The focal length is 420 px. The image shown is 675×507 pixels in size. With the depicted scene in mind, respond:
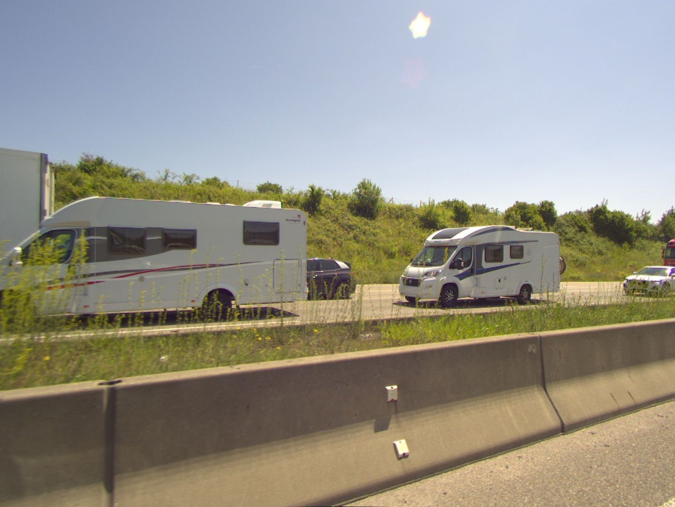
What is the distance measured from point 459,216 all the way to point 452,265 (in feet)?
105

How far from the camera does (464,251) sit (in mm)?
14855

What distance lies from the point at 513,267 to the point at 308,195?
22763mm

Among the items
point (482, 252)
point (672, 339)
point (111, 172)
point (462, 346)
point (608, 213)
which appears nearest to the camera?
point (462, 346)

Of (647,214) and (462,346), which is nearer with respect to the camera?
(462,346)

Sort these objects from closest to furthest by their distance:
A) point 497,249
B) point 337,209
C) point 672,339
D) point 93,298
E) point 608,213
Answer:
point 672,339 < point 93,298 < point 497,249 < point 337,209 < point 608,213

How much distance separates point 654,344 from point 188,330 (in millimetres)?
5284

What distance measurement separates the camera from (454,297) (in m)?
14.1

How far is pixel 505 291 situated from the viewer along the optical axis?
602 inches

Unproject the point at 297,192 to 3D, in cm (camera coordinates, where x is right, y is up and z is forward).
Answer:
(-348, 509, 3637)

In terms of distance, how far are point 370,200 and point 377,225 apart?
2.74 meters

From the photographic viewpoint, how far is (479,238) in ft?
47.8

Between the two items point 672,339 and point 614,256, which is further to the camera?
point 614,256

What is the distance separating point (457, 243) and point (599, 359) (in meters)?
10.1

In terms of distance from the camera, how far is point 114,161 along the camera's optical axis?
3411 cm

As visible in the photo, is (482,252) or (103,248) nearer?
(103,248)

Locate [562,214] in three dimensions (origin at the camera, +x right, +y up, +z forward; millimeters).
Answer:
(29318, 4900, 53855)

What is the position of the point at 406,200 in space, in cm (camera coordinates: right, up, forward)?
(717, 522, 4281)

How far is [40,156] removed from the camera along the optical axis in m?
11.0

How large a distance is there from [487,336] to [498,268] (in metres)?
12.3

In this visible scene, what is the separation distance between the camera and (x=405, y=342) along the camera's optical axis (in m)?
3.83

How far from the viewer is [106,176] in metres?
29.1

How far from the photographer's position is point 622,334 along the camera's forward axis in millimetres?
4618
